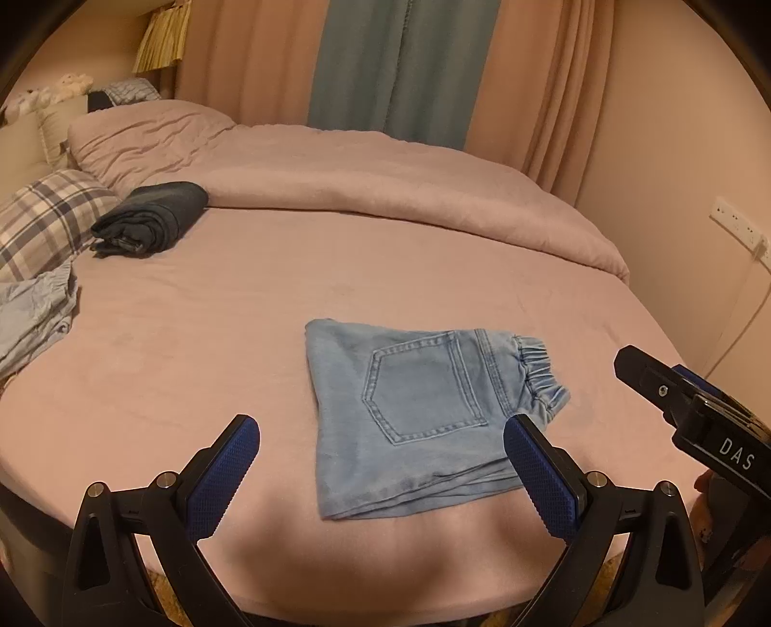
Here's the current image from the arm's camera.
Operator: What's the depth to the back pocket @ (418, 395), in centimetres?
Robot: approx. 26.9 cm
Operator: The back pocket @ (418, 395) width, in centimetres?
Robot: approx. 10.3 cm
